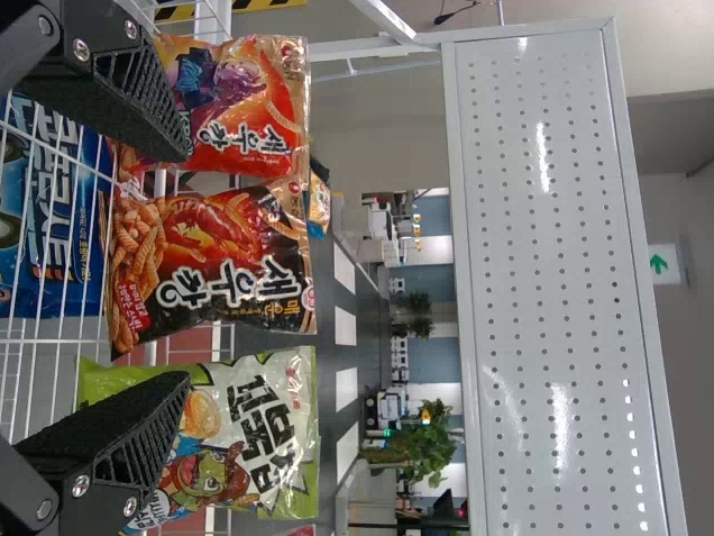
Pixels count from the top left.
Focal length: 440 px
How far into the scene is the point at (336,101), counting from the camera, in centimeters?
approx. 183.1 cm

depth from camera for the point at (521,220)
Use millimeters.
approx. 461 mm

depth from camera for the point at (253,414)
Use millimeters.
approx. 428 mm

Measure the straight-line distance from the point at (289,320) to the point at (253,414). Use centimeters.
approx. 9.6 cm

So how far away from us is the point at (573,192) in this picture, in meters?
approx. 0.459 m

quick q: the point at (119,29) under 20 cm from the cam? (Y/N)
Y

